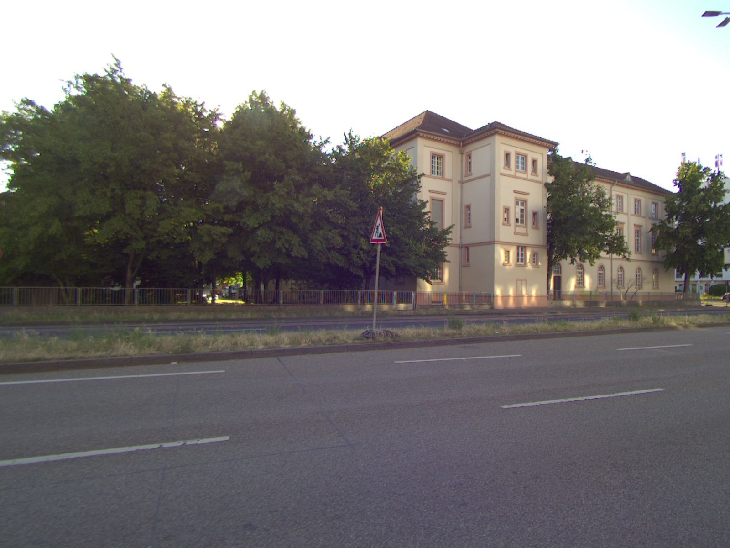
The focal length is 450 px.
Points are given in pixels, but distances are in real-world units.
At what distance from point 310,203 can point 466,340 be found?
14076 mm

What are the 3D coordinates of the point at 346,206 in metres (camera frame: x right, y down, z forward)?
(-0.92, -3.47, 24.12)

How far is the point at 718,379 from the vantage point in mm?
6905

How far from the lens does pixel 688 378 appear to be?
272 inches

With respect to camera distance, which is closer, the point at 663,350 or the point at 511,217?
the point at 663,350

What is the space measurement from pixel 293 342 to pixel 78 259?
20.6 m

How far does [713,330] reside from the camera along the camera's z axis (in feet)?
46.8

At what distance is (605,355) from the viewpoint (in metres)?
9.07

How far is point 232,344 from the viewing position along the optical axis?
9128 millimetres

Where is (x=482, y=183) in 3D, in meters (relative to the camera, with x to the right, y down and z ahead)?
(8.95, -6.58, 33.73)

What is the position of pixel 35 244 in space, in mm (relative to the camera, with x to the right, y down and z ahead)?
(-15173, -1313, 21619)

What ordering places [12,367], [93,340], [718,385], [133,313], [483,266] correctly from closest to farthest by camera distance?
1. [718,385]
2. [12,367]
3. [93,340]
4. [133,313]
5. [483,266]

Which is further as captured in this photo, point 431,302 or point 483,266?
point 483,266

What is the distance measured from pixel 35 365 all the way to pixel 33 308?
58.4ft

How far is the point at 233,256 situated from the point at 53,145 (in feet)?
26.9

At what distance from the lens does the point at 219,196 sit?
23149 mm

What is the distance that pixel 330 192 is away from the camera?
76.1 feet

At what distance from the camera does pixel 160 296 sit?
2943 cm

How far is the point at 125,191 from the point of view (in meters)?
20.9

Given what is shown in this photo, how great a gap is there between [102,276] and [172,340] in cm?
2552

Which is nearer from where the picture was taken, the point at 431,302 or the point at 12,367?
the point at 12,367

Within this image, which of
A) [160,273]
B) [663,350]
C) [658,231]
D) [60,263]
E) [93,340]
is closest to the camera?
[93,340]

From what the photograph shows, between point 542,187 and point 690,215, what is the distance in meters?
25.0
